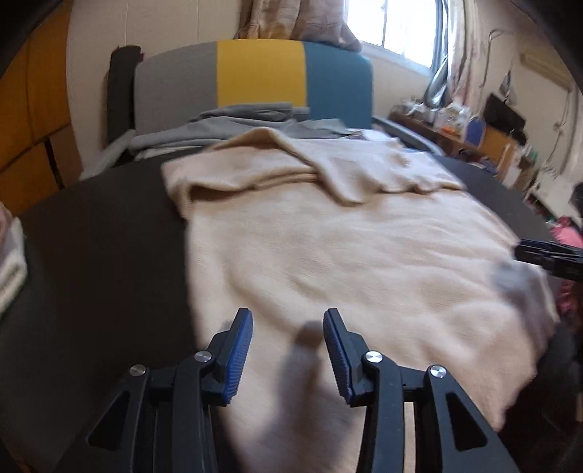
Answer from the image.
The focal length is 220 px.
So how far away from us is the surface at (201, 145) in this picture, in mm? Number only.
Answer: 623
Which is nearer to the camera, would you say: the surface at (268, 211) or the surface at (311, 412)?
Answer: surface at (311, 412)
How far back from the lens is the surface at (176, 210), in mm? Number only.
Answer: 242
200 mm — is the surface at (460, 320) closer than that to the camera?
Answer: yep
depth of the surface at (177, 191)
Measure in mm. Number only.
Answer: 214
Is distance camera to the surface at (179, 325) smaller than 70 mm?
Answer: nope
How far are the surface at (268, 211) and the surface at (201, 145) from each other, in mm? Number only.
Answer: 568
